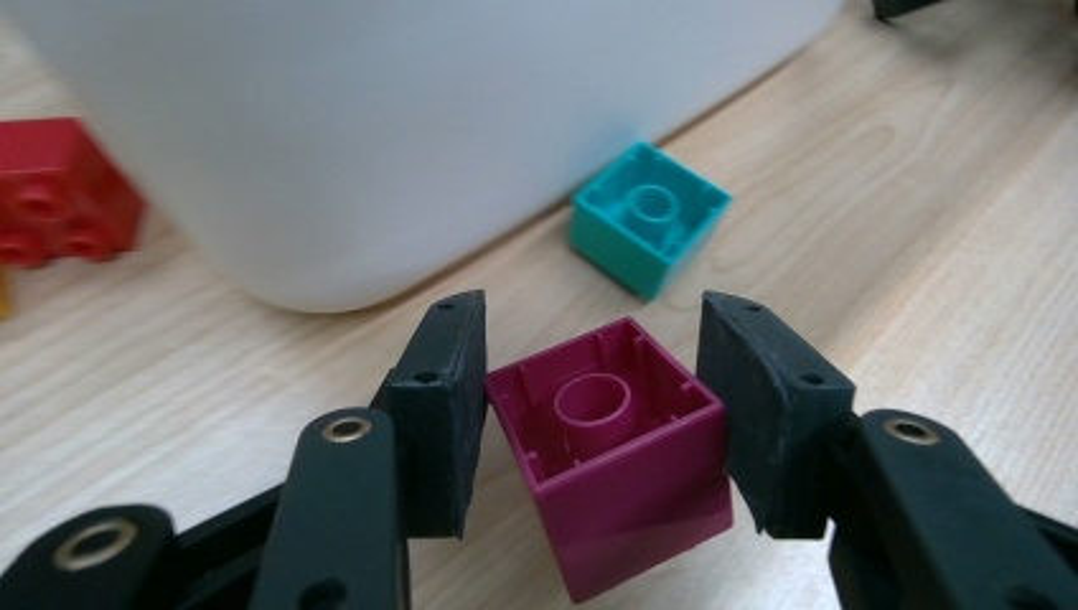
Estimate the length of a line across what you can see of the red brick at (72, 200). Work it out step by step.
Actual size ~ 3.6 cm
Endpoints: (72, 118), (72, 255)
Size in pixels = 255 - 118 = 137 px
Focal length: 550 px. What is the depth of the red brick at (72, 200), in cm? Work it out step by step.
Depth = focal length * actual size / size in pixels = 550 * 3.6 / 137 = 14.5 cm
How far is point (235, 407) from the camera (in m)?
0.135
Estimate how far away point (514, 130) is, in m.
0.126
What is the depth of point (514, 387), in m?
0.094
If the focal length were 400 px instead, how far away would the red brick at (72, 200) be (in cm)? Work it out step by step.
Depth = focal length * actual size / size in pixels = 400 * 3.6 / 137 = 10.5 cm
